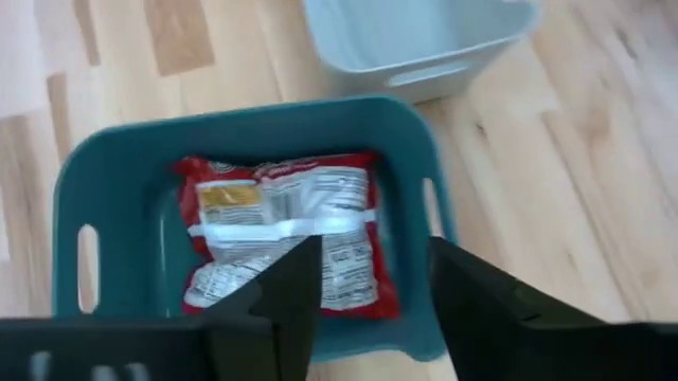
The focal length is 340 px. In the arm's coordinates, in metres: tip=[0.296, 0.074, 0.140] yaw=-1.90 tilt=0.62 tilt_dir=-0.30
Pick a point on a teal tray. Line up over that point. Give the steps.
Teal tray: at (117, 169)
Spot straight below the gripper: (359, 268)
Offset right in the image ~ -0.154 m
Offset up in the image ~ 0.057 m
Image right, in the arm's axes = (cos(yaw), sin(yaw)) = (cos(-1.90), sin(-1.90)) = (-0.323, -0.946)
Image up, in the arm's axes = (-sin(yaw), cos(yaw)) = (0.946, -0.323)
Move = offset right * image right + offset up * image up = -0.154 * (-0.323, -0.946) + 0.057 * (0.946, -0.323) = (0.104, 0.127) m
Target = tip + move = (0.296, 0.074) + (0.104, 0.127) = (0.400, 0.201) m
Length of the move = sqrt(0.104**2 + 0.127**2) = 0.164 m
Lined up before the move (within 0.02 m)? 0.164 >= 0.02, so no
